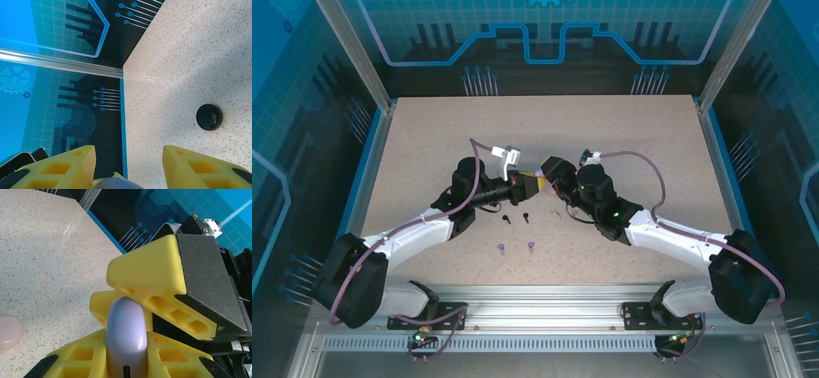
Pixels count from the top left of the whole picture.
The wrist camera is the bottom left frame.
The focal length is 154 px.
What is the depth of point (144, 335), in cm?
7.1
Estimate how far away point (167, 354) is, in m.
0.07
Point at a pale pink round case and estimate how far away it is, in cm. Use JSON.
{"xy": [7, 330], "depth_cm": 22.1}
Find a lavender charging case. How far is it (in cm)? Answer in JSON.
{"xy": [126, 326], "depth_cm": 7.0}
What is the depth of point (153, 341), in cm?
7.6
